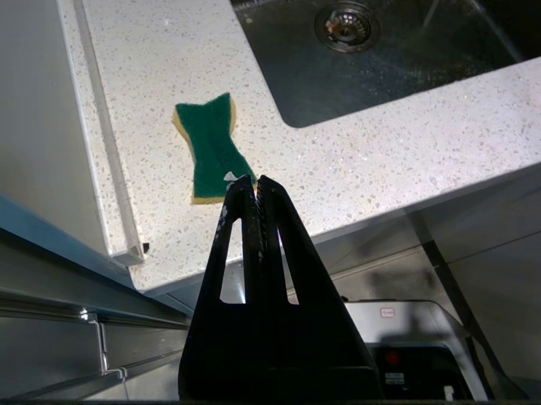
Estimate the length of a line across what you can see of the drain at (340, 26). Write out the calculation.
True size ≈ 11.7 cm
Endpoints: (314, 26), (379, 26)
Apparent size = 379 − 314 = 65 px
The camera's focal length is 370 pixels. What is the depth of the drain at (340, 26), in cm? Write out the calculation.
Depth = focal length × true size ÷ apparent size = 370 × 11.7 ÷ 65 = 66.6 cm
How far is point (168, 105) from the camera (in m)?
0.356
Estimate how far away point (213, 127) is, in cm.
33.6
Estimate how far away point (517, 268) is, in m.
0.786
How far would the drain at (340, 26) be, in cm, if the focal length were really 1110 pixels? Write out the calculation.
Depth = focal length × true size ÷ apparent size = 1110 × 11.7 ÷ 65 = 199.8 cm
